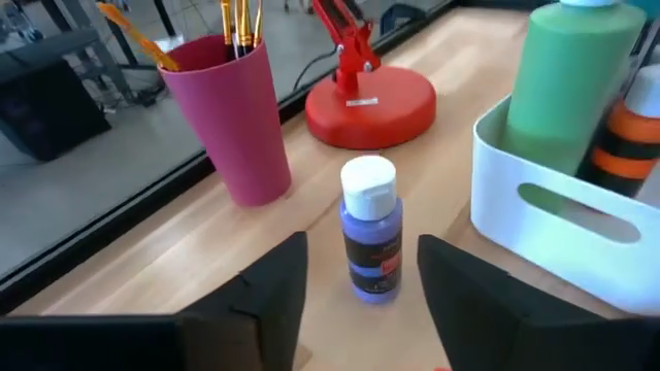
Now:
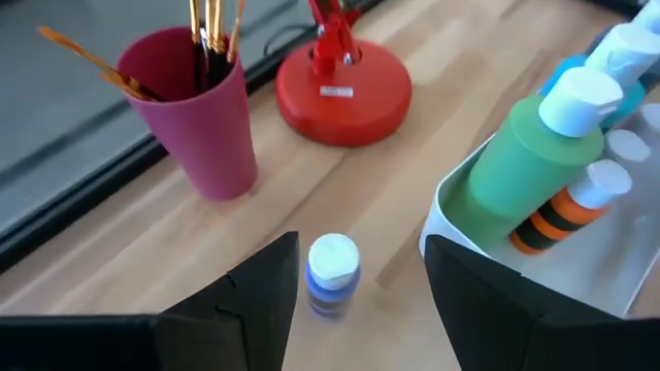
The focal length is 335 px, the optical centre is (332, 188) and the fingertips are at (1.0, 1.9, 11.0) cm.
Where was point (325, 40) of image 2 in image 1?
[344, 55]
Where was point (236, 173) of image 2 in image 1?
[270, 176]
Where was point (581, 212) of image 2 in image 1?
[652, 126]
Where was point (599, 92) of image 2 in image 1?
out of view
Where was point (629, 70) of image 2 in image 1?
out of view
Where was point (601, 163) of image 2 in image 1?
[654, 66]
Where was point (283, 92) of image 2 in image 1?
[311, 110]
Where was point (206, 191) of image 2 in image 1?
[241, 193]
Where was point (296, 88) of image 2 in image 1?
[323, 104]
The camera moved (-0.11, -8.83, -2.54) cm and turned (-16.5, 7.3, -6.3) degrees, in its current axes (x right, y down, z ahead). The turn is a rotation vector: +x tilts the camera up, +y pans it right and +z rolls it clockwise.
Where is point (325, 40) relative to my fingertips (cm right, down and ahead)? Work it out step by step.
Same point in image 1: (344, 55)
Lens distortion: small
Corrected for the turn = (344, 55) rotated by (16.5, -7.3, 6.3) degrees = (323, -75)
Parallax in y = -75 − 40 = -115 px
Pixels from centre = -75 − 188 = -263 px
Depth = (focal length × move down − pixels from centre × move ahead) ÷ parallax = (335 × (-8.83) − (-263) × (-2.54)) ÷ (-115) = (-2958.05 − 668.02) ÷ (-115) = -3626.07 ÷ (-115) = 31.5 cm
Right of the camera = (x − centre x) × depth ÷ focal length = (325 − 332) × 31.5 ÷ 335 = -0.7 cm
Down from the camera = (y − centre y) × depth ÷ focal length = (40 − 188) × 31.5 ÷ 335 = -13.9 cm
Offset = (right, down, depth) − fingertips = (-0.7, -13.9, 31.5) − (1.0, 1.9, 11.0) = (-1.7, -15.8, 20.5) cm
Would closing now pinch that exact spot? no
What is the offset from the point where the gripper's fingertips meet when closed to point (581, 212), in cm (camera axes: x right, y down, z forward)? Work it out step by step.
Same point in image 1: (652, 126)
Lens distortion: small
Corrected for the turn = (652, 126) rotated by (16.5, -7.3, 6.3) degrees = (609, 65)
Parallax in y = 65 − 212 = -147 px
Pixels from centre = 65 − 188 = -123 px
Depth = (focal length × move down − pixels from centre × move ahead) ÷ parallax = (335 × (-8.83) − (-123) × (-2.54)) ÷ (-147) = (-2958.05 − 312.42) ÷ (-147) = -3270.47 ÷ (-147) = 22.2 cm
Right of the camera ≈ 16.7 cm
Down from the camera ≈ 1.6 cm
Offset = (right, down, depth) − fingertips = (16.7, 1.6, 22.2) − (1.0, 1.9, 11.0) = (15.7, -0.3, 11.2) cm
Would closing now pinch that exact spot? no
